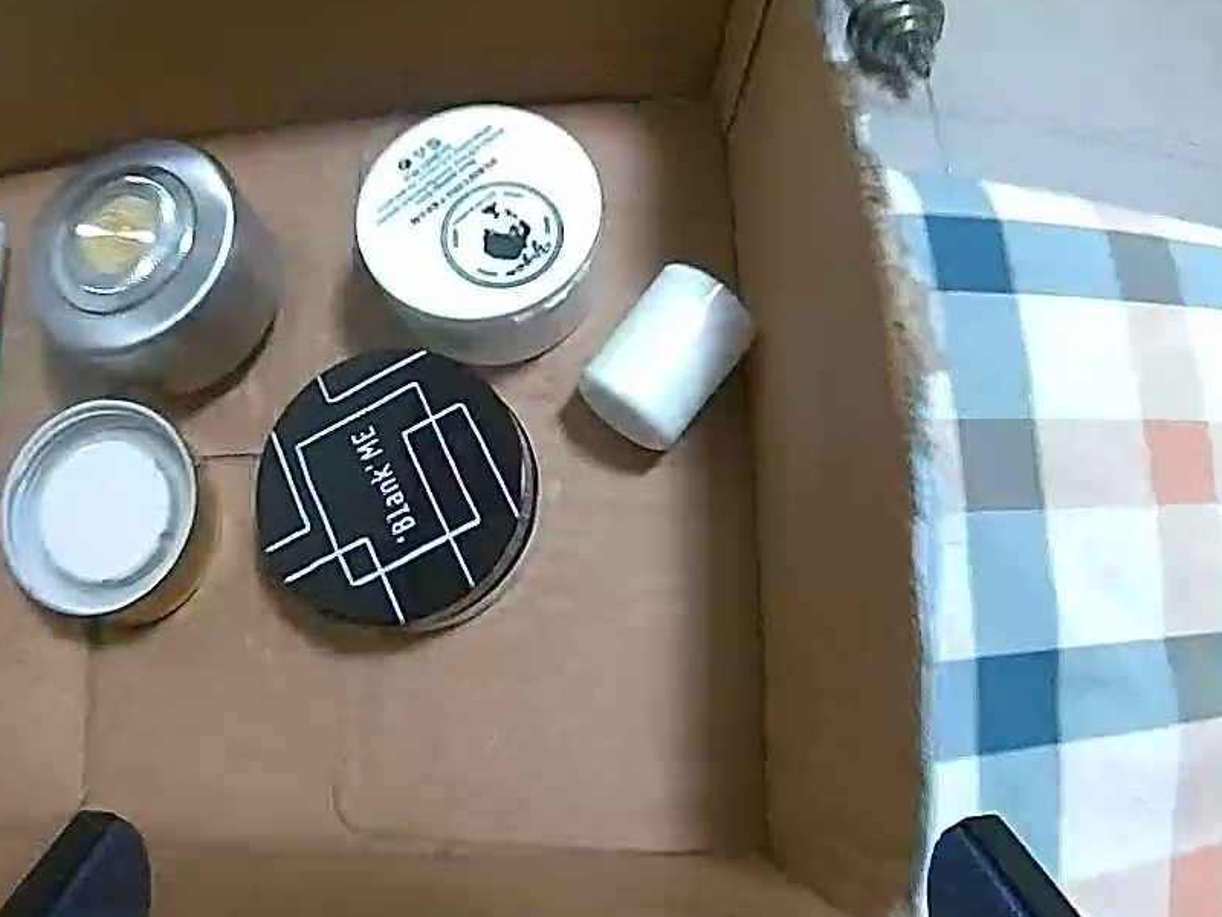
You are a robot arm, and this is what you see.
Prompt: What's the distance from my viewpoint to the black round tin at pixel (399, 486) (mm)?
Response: approx. 238 mm

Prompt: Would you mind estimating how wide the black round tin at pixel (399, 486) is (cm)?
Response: approx. 7.6 cm

